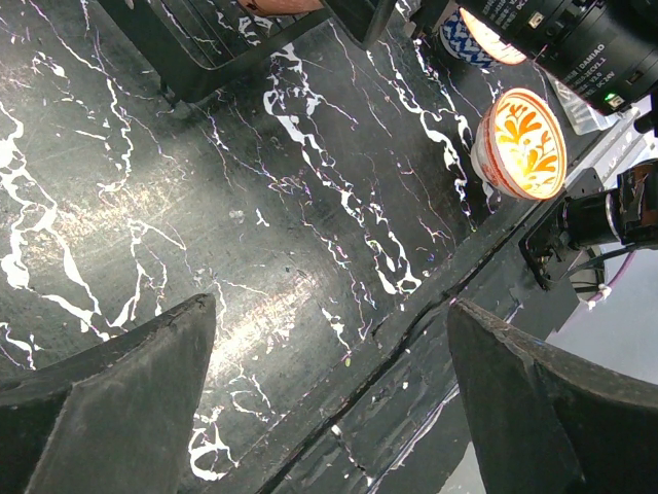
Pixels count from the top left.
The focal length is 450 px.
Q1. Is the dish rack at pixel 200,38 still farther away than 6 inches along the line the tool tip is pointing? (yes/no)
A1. yes

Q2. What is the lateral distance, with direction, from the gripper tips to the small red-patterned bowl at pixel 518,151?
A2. 8.1 inches right

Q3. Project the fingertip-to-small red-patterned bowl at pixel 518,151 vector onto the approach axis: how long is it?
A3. 12.5 inches

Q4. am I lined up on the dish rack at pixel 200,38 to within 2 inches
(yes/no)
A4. no

